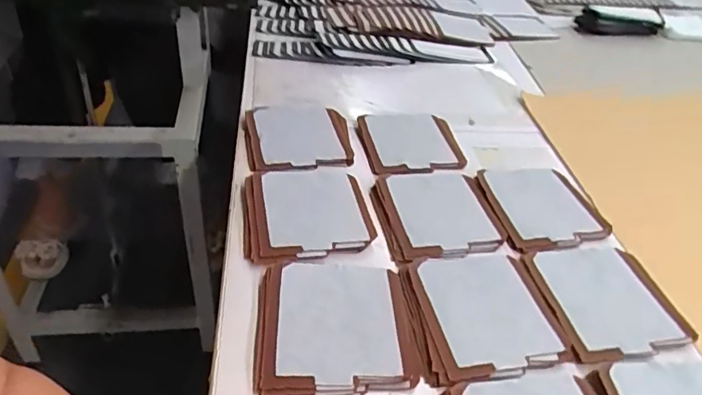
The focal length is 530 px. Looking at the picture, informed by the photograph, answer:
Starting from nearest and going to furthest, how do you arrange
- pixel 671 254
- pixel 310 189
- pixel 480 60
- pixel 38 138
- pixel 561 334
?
pixel 561 334, pixel 310 189, pixel 38 138, pixel 480 60, pixel 671 254

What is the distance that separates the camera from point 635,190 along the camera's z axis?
4.170ft

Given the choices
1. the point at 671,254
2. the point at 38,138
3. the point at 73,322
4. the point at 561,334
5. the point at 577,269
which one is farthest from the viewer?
the point at 671,254

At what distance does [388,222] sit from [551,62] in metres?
0.712

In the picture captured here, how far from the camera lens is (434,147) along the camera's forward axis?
2.417 feet

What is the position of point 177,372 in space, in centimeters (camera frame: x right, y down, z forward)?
(-36.8, 37.1, 111.7)

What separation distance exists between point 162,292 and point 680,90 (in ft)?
3.934

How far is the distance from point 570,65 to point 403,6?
39.5cm

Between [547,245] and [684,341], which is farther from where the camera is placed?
[547,245]

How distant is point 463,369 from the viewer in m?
0.455

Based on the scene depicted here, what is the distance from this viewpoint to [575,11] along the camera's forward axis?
1138mm

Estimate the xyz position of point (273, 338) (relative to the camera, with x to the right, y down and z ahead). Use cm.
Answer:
(-6.8, 12.4, 46.1)

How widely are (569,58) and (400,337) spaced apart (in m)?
0.864

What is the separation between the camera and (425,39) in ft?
3.075

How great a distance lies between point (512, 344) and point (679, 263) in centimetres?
108.5

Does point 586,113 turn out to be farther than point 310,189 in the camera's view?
Yes

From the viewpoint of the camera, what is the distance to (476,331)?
479mm

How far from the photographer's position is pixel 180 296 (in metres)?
1.141

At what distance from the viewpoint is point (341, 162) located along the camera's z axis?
0.672m

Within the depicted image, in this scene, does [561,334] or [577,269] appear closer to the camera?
[561,334]

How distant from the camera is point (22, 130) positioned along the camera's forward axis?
826 millimetres

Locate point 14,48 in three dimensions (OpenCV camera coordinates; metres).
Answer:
(-0.714, -0.315, 1.116)

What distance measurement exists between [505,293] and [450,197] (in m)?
0.150
